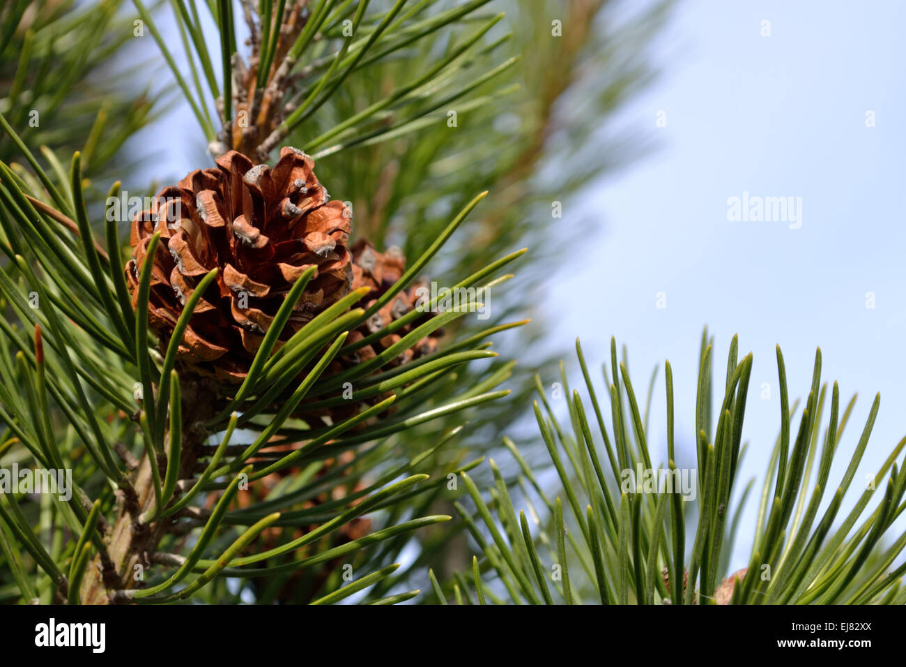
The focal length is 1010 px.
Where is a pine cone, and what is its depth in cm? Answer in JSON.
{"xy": [244, 254], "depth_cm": 20.1}
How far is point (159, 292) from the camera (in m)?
0.200
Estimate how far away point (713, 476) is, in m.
0.193
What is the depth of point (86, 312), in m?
0.206
